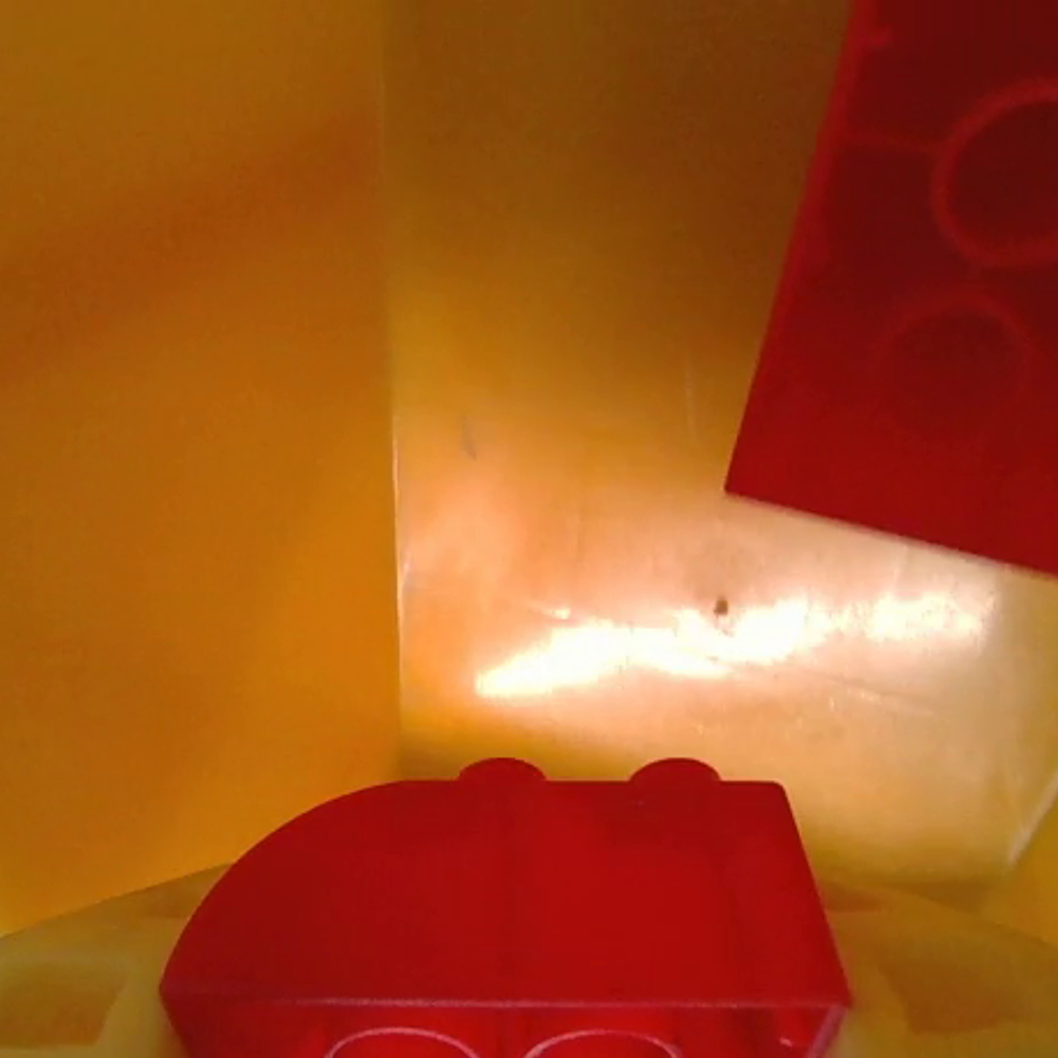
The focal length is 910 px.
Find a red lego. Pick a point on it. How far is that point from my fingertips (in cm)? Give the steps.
Where the fingertips would meet: pixel (484, 907), depth ≈ 9.3 cm
Red lego: pixel (495, 936), depth ≈ 5.9 cm
Ahead = object depth - fingertip depth = 5.9 - 9.3 = -3.4 cm
Right of the fingertips ≈ 0.0 cm
Down from the fingertips ≈ -1.1 cm
Total distance = sqrt(ahead^2 + right^2 + down^2) = sqrt((-3.4)^2 + 0.0^2 + (-1.1)^2) = 3.6 cm
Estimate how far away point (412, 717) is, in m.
0.153
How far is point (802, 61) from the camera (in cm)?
8.7
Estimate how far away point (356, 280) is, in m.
0.107
